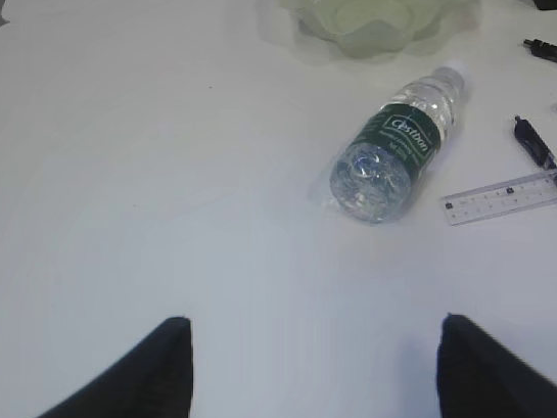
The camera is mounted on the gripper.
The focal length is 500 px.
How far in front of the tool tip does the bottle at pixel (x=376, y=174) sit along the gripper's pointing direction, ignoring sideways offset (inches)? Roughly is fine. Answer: 10
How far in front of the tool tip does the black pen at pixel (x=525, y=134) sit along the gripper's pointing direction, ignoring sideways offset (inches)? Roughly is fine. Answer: 14
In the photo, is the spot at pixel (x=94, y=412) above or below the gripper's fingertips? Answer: below
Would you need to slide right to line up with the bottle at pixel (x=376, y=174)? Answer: yes
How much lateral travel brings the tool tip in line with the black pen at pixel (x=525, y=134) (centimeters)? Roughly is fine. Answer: 19 right
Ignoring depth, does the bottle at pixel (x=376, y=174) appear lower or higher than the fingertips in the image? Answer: higher
